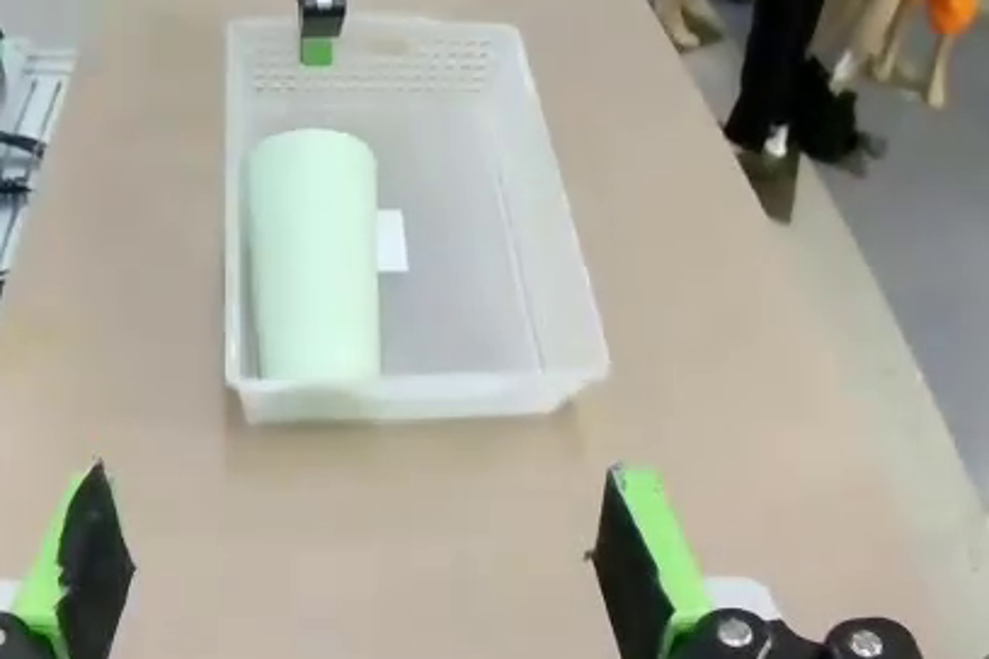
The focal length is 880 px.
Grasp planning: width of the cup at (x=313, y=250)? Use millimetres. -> 72 mm
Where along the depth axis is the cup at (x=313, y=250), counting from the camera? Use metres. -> 0.489 m
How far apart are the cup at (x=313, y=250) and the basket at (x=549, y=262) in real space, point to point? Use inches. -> 6.4 in
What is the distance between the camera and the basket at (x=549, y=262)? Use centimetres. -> 55.9 cm
